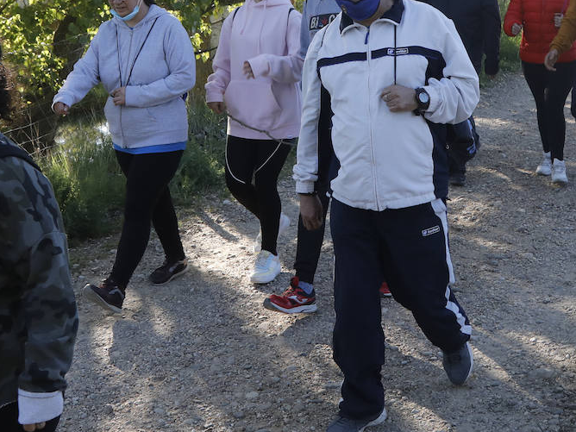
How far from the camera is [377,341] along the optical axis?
4.00 m

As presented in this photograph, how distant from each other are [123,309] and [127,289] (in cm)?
34

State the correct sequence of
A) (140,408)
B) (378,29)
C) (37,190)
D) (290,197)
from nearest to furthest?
(37,190)
(378,29)
(140,408)
(290,197)

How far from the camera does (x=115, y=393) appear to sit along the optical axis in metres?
4.75

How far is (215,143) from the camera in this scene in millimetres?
9319

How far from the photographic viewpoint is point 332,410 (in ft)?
14.4

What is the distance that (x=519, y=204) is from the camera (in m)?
7.54

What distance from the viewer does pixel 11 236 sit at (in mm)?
2418

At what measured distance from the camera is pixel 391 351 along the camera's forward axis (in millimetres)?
4991

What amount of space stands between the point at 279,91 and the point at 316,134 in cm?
153

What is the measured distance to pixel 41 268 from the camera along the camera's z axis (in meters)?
2.44

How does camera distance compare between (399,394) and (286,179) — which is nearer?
(399,394)

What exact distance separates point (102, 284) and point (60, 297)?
3.47m

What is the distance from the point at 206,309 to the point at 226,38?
5.47 ft

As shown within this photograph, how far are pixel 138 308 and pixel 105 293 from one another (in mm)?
321

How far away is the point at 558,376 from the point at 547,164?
406cm

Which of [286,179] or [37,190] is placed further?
[286,179]

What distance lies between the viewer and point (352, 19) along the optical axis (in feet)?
12.6

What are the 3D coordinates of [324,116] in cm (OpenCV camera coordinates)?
(17, -45, 431)

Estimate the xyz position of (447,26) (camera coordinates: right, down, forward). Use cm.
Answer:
(66, -79, 393)

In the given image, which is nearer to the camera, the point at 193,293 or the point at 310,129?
the point at 310,129

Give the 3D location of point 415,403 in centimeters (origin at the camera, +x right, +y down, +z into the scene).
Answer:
(58, 85, 440)

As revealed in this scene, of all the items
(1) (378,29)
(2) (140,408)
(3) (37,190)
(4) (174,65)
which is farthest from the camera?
(4) (174,65)
